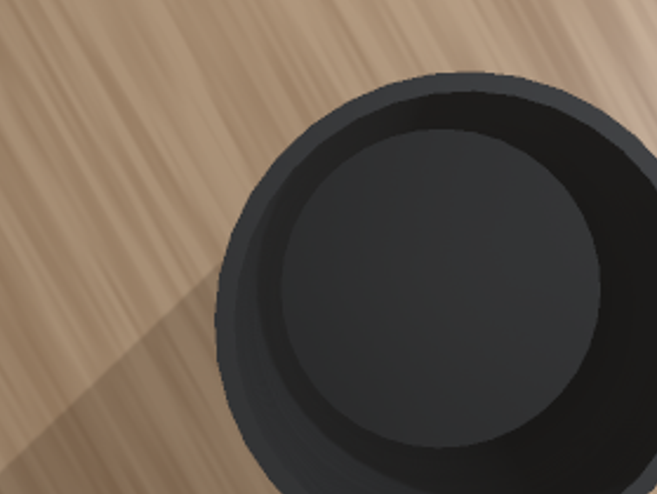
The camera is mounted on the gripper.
### So how far away from us is the mug seen at <479, 328> in this picture in inches? Number only.
9.7

### Range to the surface at <392, 48> in inches? Number only.
9.8

### depth from camera for the surface at <328, 255>
(in inches) Number only.
9.7

### Now find how far the mug seen at <479, 328> is from the surface at <429, 262>. (in inches) Number only.
0.7

### How far back from the lens is the surface at <429, 262> in inches? Number only.
9.7

